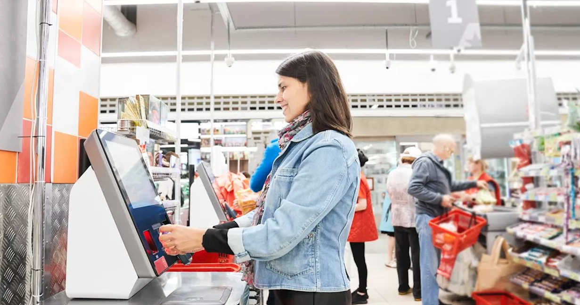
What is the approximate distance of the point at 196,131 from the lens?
349 inches

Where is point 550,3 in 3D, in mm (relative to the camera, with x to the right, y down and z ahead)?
(3278, -1876, 5177)

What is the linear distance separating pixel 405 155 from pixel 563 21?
7151 millimetres

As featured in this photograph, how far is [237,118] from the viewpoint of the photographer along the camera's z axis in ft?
29.2

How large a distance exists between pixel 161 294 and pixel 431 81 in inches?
339

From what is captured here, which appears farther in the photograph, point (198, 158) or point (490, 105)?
point (198, 158)

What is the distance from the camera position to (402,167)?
4.93 meters

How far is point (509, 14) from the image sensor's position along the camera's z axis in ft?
31.0

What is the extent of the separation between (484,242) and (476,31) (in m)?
2.16

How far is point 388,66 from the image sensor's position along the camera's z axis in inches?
304

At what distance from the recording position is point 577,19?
30.6 ft

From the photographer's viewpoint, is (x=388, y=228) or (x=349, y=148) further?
(x=388, y=228)

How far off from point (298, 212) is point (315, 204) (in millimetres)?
56

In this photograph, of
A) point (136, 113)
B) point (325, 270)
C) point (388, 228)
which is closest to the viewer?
point (325, 270)

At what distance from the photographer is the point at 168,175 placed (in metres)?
2.30

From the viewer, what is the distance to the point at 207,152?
8.97 metres

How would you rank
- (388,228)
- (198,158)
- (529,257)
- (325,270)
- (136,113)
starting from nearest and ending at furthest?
(325,270), (136,113), (529,257), (388,228), (198,158)

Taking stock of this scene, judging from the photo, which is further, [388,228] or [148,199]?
[388,228]

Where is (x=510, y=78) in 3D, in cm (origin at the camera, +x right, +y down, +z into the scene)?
(255, -86, 478)

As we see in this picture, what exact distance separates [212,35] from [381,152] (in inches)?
191

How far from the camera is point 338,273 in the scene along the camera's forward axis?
1222 mm

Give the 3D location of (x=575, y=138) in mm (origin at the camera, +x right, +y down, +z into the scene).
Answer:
(1975, -96, 2846)

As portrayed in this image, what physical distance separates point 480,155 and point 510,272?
4.48ft
